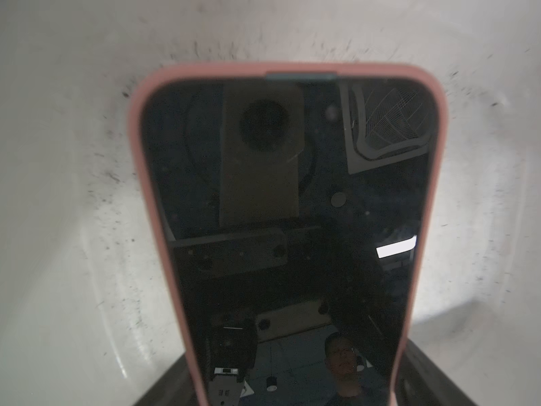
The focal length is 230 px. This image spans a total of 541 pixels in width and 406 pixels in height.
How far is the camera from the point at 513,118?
152 millimetres

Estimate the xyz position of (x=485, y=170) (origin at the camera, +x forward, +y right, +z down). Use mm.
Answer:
(163, 170, -24)

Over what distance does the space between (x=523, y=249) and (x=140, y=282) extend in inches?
12.05

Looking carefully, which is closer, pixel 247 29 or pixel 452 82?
pixel 247 29

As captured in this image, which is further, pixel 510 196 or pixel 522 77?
pixel 510 196

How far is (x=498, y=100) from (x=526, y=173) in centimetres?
6.1

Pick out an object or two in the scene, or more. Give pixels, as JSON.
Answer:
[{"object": "pink-cased phone", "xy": [286, 211]}]

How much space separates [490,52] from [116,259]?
0.260 metres

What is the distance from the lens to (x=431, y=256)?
172 millimetres

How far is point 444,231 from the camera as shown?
0.170m

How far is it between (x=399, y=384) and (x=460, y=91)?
17.4 centimetres

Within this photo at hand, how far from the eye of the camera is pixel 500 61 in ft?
0.435

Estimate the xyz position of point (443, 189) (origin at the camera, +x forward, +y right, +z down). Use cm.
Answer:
(16.3, 13.5, -1.0)

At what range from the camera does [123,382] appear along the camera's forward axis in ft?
0.565

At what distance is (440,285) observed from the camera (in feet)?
0.583

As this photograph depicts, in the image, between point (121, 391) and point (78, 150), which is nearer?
point (78, 150)

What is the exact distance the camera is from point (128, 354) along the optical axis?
16.8cm

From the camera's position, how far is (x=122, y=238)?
0.493 feet
